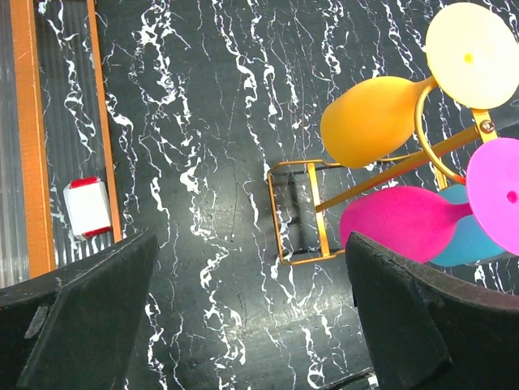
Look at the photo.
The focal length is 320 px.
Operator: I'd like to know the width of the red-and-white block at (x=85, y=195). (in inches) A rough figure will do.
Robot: 2 in or so.
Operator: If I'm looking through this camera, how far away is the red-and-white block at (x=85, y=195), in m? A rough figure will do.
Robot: Approximately 0.44 m.
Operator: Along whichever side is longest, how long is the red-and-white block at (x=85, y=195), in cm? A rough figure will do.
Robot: 8 cm.
